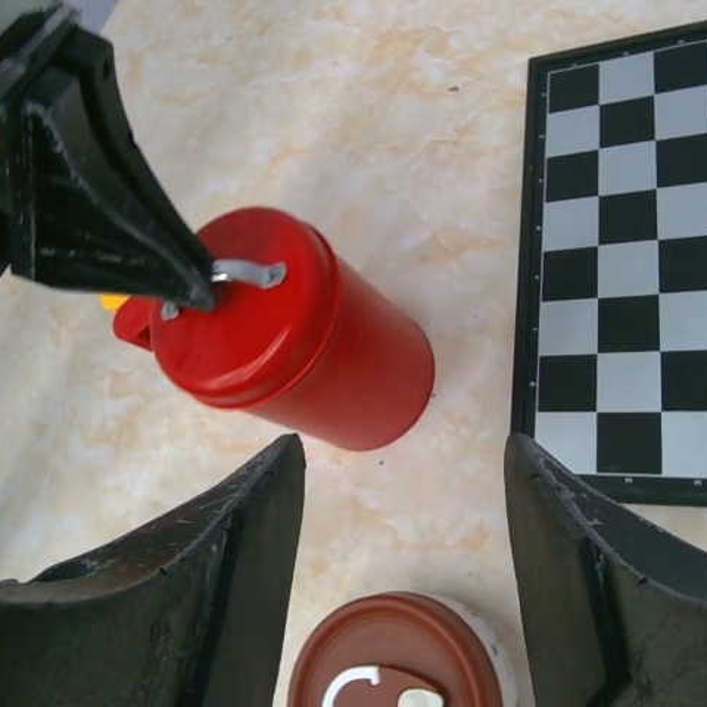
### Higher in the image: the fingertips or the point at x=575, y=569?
The fingertips

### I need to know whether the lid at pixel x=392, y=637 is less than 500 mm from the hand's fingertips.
Yes

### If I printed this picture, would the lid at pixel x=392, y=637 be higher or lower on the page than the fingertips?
Lower

